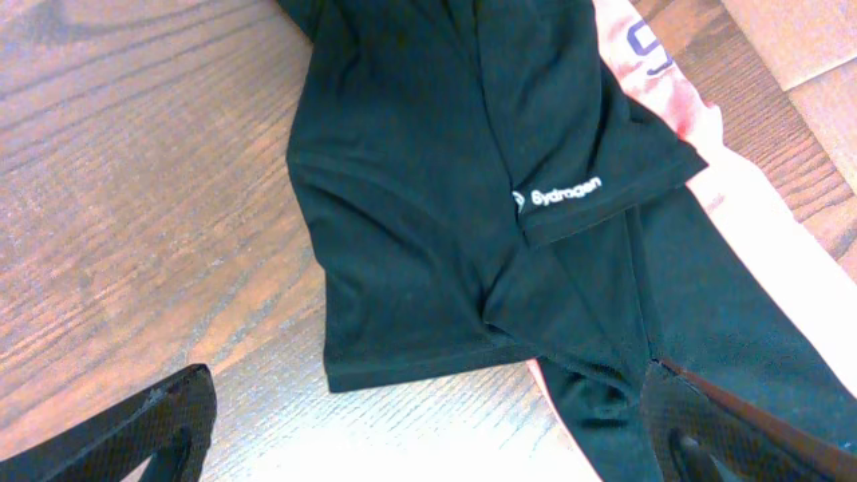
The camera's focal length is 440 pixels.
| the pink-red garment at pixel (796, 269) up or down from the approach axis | Down. |
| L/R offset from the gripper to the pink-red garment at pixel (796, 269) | Right: 28.7 centimetres. |
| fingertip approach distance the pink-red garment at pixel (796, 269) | 22.4 centimetres. |
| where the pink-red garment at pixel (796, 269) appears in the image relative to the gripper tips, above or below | Above. |
